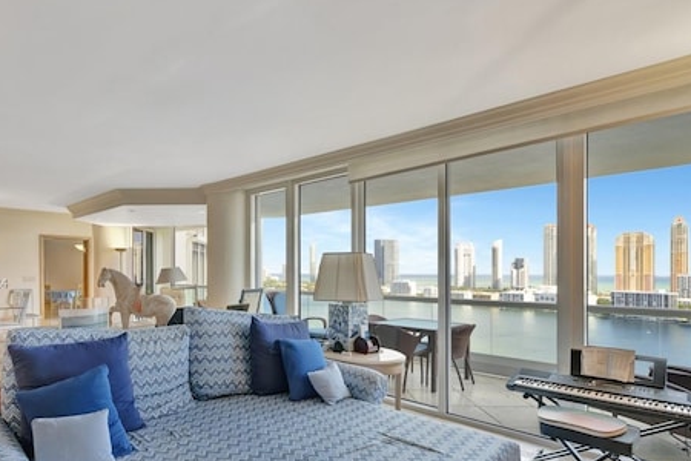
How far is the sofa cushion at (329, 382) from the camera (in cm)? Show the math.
Opposite edges: (328, 361), (346, 398)
Physical size ≈ 24.2 cm
Apparent size = sqrt((346 - 328)^2 + (398 - 361)^2) = 41 px
Focal length ≈ 440 px
Depth = focal length * physical size / apparent size = 440 * 24.2 / 41 = 259.7 cm
